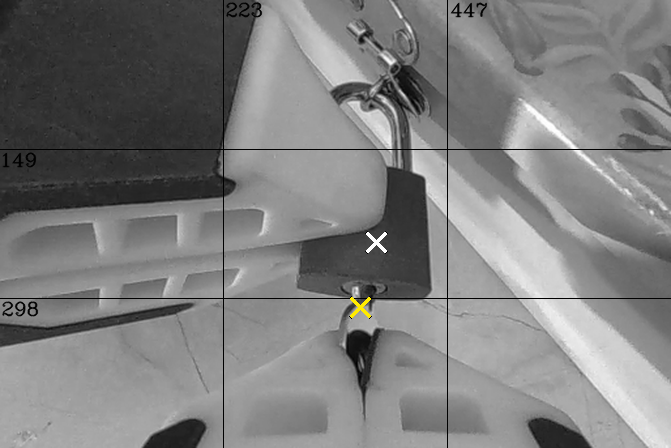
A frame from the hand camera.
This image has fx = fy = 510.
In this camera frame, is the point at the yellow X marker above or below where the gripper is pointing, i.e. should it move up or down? Up.
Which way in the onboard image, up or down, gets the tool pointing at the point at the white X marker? Up.
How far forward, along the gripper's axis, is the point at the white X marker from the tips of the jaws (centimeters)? 0.6 centimetres.
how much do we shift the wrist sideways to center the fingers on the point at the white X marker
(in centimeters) 0.2 centimetres to the right.
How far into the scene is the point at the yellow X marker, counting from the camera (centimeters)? 9.1 centimetres.
